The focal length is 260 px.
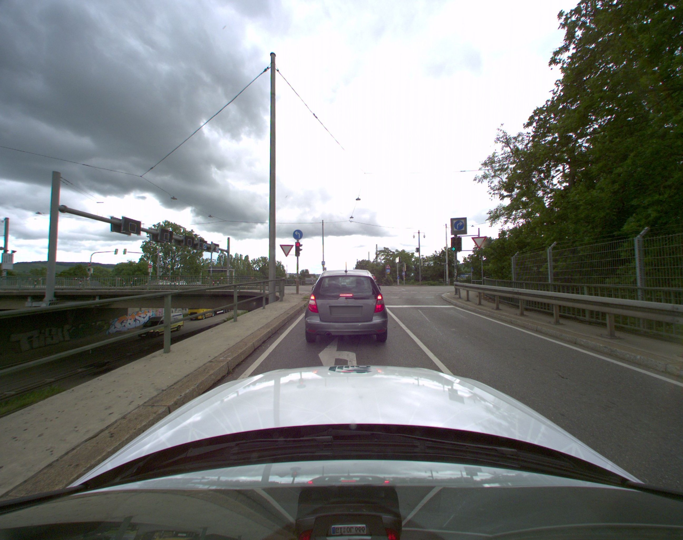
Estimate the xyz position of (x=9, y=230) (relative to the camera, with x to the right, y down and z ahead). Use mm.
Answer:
(-51494, -5755, 39063)

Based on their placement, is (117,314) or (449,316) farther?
(117,314)

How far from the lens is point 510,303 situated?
33.7 feet

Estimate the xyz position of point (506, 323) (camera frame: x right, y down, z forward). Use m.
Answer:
(4.58, 1.54, 7.30)

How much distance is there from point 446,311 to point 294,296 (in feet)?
25.4

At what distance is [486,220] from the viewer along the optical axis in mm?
20188

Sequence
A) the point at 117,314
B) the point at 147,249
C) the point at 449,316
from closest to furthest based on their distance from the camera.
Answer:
the point at 449,316 → the point at 117,314 → the point at 147,249

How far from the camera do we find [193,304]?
18.3 metres

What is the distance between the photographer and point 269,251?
38.5 feet

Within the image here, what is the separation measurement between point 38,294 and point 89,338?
22.6 meters

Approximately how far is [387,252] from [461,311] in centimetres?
6473

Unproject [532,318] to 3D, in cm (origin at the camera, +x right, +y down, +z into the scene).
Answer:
(521, 139, 716)

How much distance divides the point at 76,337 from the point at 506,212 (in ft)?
162

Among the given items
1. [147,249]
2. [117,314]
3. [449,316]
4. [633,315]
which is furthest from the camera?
[147,249]

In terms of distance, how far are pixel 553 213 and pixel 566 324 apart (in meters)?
6.06

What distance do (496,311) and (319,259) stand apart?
3652 cm

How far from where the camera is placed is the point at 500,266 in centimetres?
1458

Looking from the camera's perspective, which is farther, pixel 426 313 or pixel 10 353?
pixel 10 353

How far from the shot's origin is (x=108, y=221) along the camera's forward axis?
2042cm

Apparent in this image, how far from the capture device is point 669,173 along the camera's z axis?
6.97 meters

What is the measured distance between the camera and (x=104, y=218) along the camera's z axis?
2022cm

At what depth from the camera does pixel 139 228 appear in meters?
23.3
